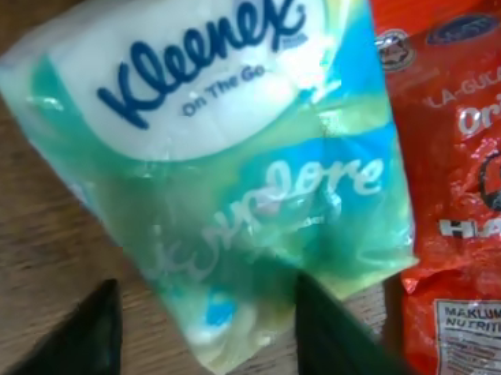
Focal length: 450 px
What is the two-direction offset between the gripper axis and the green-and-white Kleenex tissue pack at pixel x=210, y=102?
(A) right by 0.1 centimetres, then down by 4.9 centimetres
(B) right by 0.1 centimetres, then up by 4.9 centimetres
(B) right by 0.1 centimetres, then up by 4.9 centimetres

